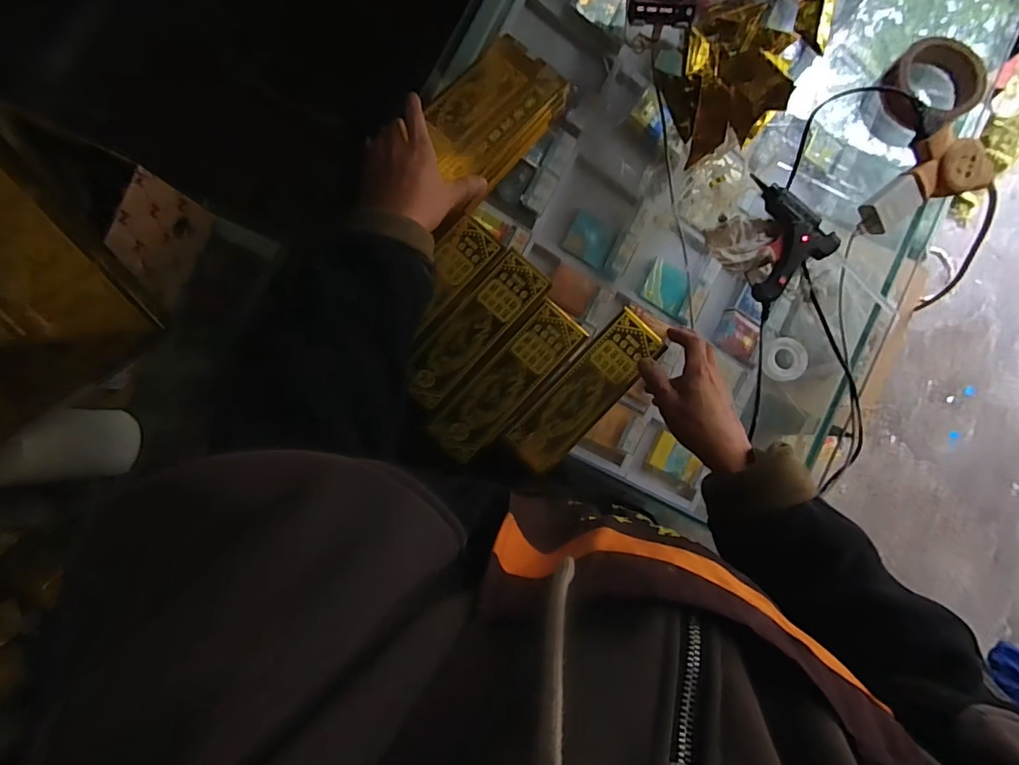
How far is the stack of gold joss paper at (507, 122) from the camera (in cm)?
52.1
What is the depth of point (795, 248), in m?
0.512
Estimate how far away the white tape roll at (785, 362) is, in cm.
53.1
